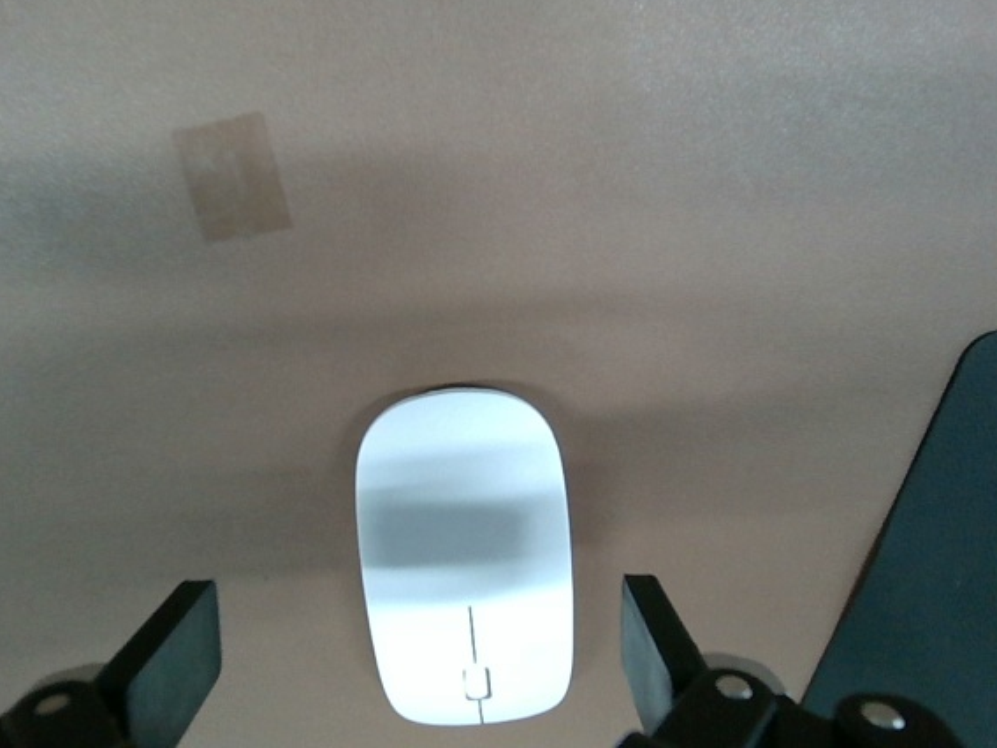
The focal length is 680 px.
[INFO] gripper tip distance to the white mouse: 2.8 cm.
